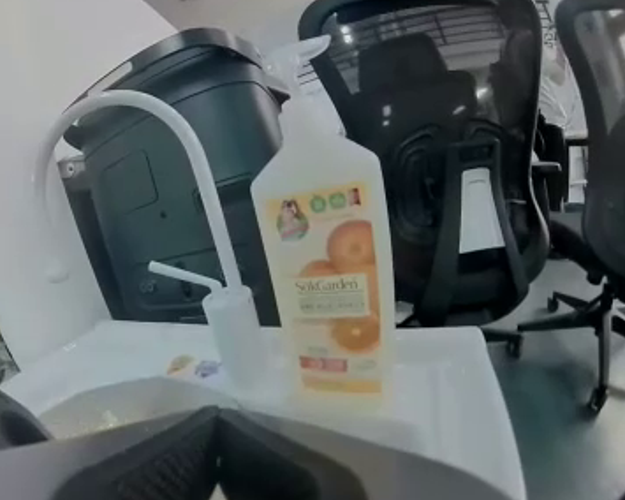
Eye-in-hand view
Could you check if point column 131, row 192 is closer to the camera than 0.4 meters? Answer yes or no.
no
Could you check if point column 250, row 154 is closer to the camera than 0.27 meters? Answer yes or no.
no
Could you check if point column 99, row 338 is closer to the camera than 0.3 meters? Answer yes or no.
no
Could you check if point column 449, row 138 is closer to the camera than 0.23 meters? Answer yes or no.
no
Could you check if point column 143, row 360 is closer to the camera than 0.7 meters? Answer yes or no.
yes
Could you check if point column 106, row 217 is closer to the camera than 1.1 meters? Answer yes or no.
yes
